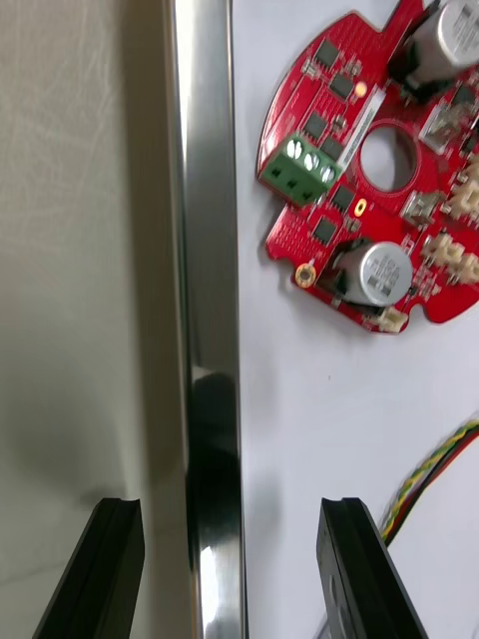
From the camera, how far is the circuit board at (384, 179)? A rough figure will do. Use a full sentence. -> The camera is separated from the circuit board at (384, 179) by 13 centimetres.
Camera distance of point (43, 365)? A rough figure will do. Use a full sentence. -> Seen from the camera, point (43, 365) lies at a depth of 10 centimetres.
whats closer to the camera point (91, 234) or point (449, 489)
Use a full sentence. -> Comparing how far point (91, 234) and point (449, 489) are from the camera, the nearer is point (91, 234).
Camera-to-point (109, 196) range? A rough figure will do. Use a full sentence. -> The camera depth at point (109, 196) is 10 centimetres.
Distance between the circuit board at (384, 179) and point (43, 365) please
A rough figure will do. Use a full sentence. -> The circuit board at (384, 179) and point (43, 365) are 12 centimetres apart.
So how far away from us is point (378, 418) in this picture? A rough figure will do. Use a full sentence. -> The estimated depth of point (378, 418) from the camera is 14 centimetres.
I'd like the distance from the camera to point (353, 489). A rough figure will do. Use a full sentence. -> Point (353, 489) appears at a camera distance of 14 centimetres.
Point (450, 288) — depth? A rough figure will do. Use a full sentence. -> Along the camera's viewing axis, point (450, 288) is 14 centimetres out.
